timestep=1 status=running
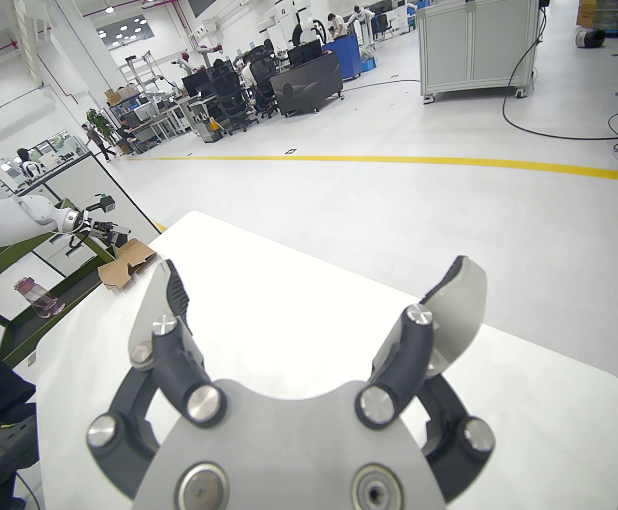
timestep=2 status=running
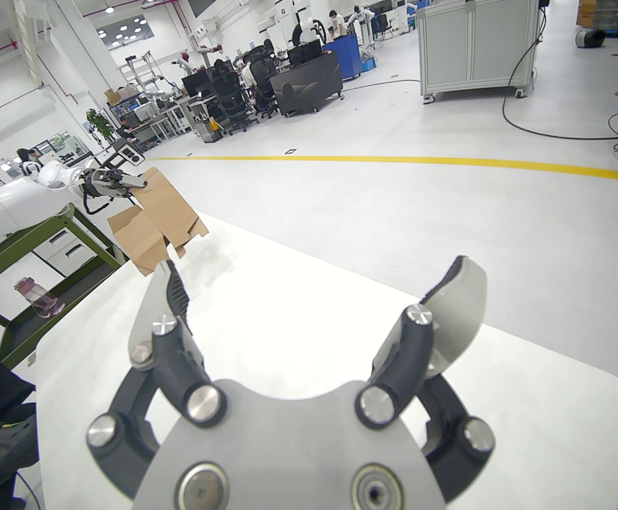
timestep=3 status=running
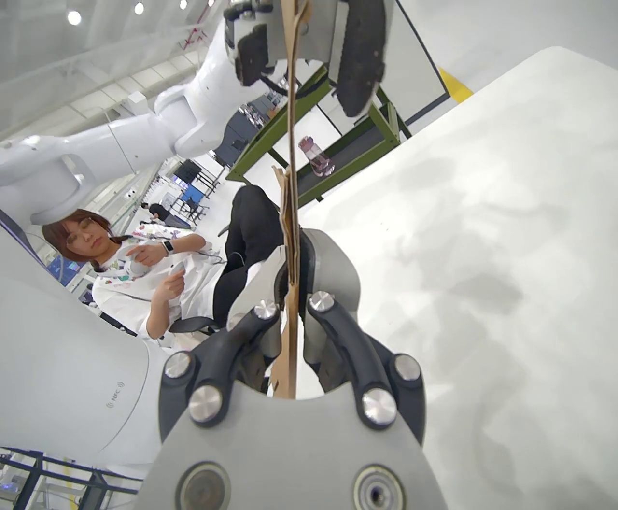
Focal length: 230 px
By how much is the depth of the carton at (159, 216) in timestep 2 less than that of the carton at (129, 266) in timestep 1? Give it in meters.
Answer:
0.13 m.
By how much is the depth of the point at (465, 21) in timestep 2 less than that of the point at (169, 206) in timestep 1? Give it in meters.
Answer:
1.02 m.
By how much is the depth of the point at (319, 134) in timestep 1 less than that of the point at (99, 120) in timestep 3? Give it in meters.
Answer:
1.36 m.
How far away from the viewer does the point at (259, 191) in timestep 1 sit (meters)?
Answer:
2.17 m.
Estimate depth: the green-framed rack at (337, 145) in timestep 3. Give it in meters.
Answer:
1.08 m.
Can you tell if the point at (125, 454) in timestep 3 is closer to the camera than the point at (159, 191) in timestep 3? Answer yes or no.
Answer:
Yes.
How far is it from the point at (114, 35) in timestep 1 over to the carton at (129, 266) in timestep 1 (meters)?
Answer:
8.49 m.
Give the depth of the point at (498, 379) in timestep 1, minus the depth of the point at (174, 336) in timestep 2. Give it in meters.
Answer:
0.16 m.
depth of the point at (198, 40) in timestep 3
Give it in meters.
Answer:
5.24 m.
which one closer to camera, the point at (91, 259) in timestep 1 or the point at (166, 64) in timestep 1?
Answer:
The point at (91, 259) in timestep 1.
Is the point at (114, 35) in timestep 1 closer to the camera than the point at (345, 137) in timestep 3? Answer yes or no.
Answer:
No.
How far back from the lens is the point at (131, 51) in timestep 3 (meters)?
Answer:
4.35 m.
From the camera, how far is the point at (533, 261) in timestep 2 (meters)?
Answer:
0.91 m.
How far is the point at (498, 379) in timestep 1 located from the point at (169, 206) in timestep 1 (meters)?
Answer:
2.94 m.
